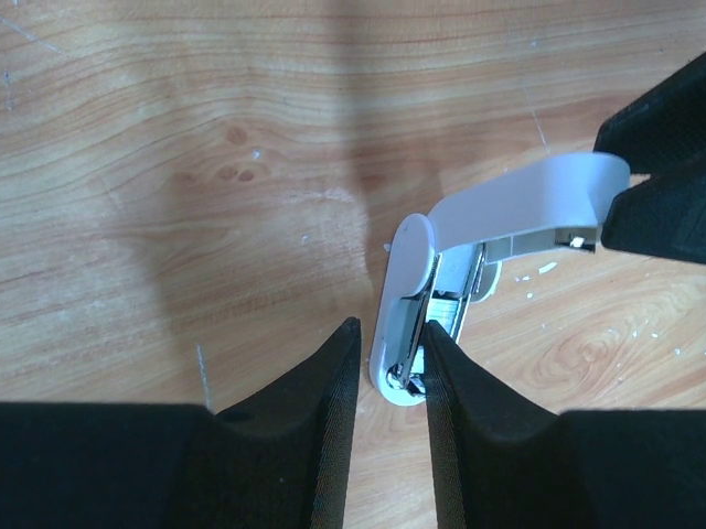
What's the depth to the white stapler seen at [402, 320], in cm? around 15 centimetres
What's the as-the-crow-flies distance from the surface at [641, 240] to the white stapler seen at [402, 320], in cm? around 8 centimetres
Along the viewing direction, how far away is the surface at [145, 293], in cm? around 14 centimetres
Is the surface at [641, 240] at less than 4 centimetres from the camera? no
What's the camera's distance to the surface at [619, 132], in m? around 0.10 metres
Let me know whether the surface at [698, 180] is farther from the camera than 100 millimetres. no
